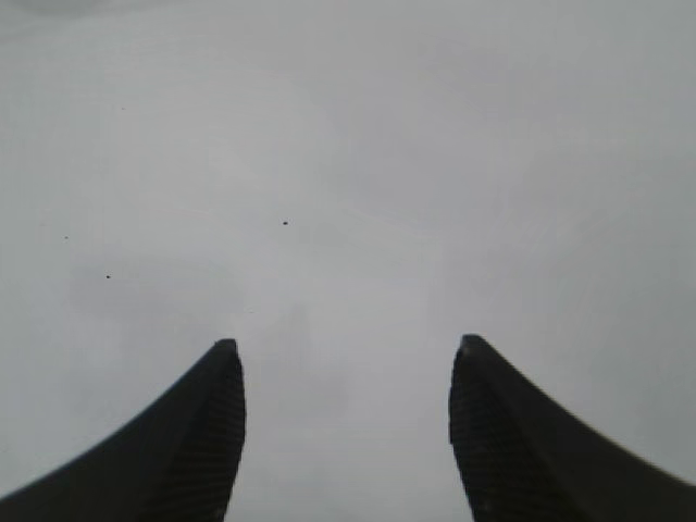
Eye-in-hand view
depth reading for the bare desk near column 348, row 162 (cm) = 29
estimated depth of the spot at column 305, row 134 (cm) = 28
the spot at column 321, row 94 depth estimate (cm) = 28
